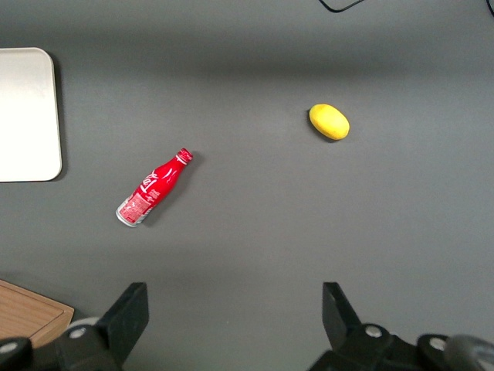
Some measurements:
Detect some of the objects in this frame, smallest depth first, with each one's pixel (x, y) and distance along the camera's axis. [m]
yellow lemon: [326, 118], 0.539 m
red soda bottle: [157, 185], 0.545 m

